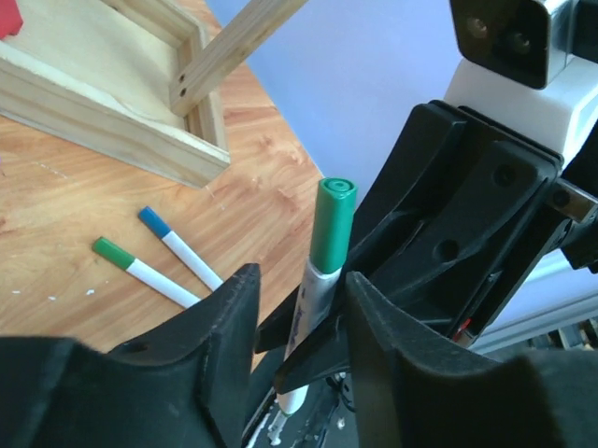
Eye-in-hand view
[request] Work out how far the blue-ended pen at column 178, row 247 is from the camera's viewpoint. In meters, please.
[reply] 0.365 m.
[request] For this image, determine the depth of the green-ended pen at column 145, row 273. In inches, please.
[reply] The camera is 12.7 in from the green-ended pen at column 145, row 273.
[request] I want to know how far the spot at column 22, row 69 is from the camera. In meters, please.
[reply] About 0.277 m from the camera.
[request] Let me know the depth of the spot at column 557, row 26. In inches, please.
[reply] It's 4.9 in away.
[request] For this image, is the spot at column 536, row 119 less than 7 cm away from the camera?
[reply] Nope.
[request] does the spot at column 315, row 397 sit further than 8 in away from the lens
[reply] Yep.
